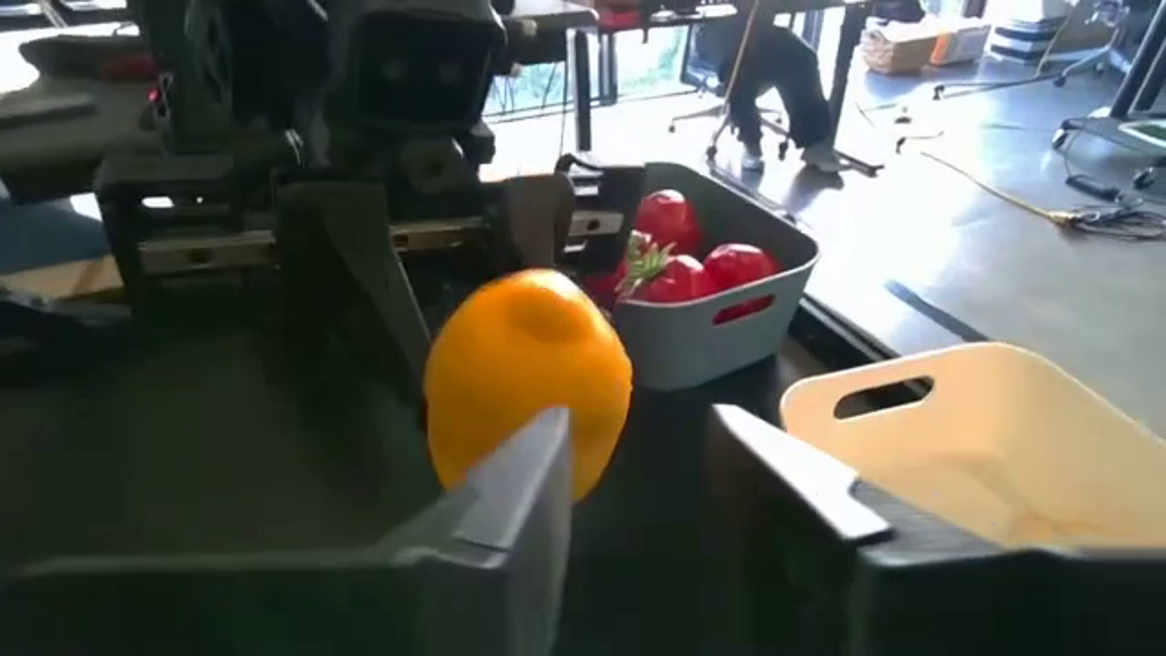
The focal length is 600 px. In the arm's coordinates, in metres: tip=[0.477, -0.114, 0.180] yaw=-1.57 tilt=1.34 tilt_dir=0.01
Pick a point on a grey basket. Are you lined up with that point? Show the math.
Grey basket: pixel (685, 352)
Going straight down, the gripper lands: below the picture
Offset right in the picture ≈ 0.037 m
Offset up in the picture ≈ 0.210 m
Picture right, in the arm's axes = (cos(yaw), sin(yaw)) = (cos(-1.57), sin(-1.57)) = (0.001, -1.000)
Picture up, in the arm's axes = (-sin(yaw), cos(yaw)) = (1.000, 0.001)
Move = offset right × picture right + offset up × picture up = 0.037 × (0.001, -1.000) + 0.210 × (1.000, 0.001) = (0.210, -0.037) m
New position = tip + move = (0.477, -0.114) + (0.210, -0.037) = (0.687, -0.151) m
Length of the move = √(0.210² + (-0.037)²) = 0.213 m
Lined up (within 0.02 m)? 0.213 ≥ 0.02, so no
